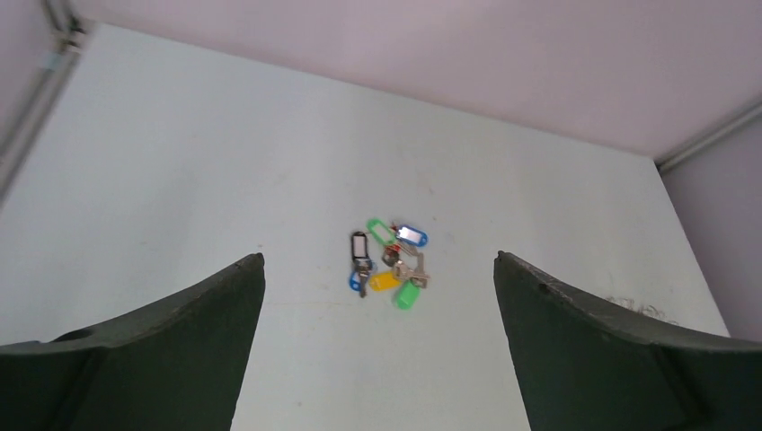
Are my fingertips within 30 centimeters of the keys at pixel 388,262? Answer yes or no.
No
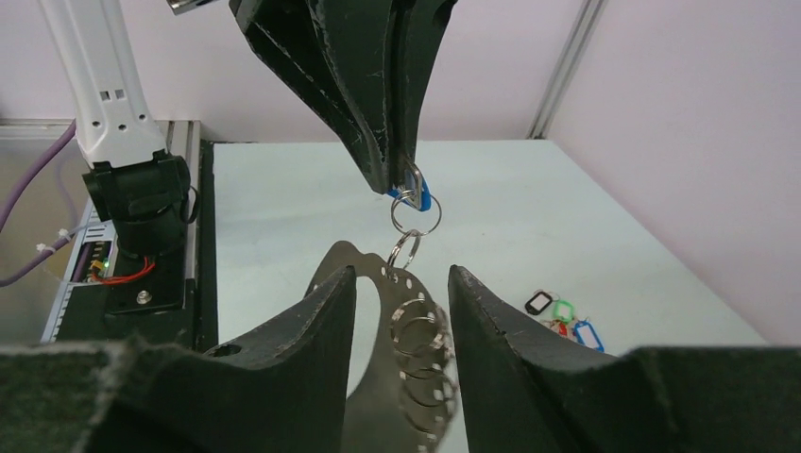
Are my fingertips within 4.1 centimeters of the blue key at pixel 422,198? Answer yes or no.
Yes
